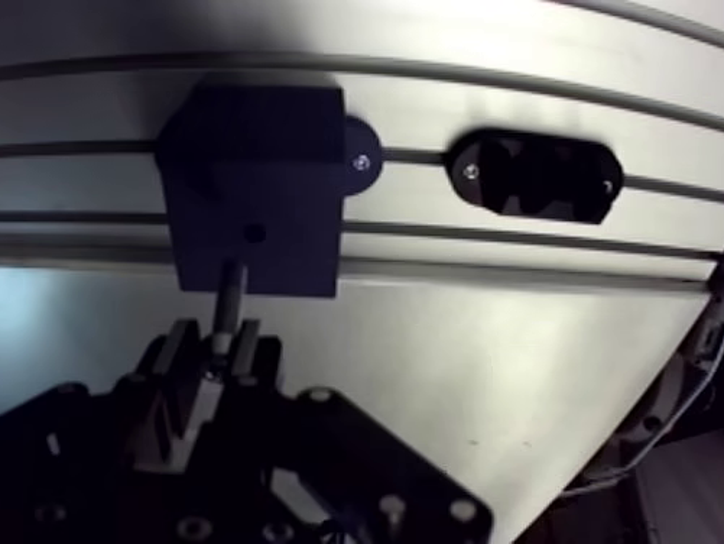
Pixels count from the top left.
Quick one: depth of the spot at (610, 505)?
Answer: It's about 2.074 meters away.
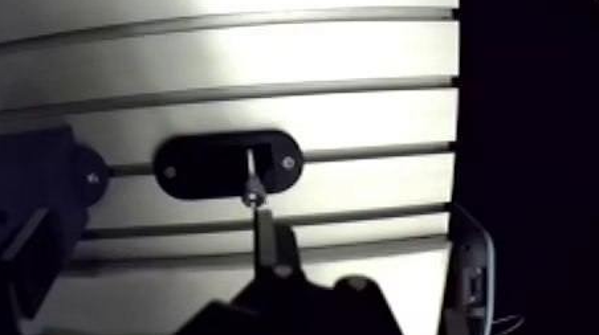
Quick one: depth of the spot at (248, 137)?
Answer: It's about 0.346 meters away.
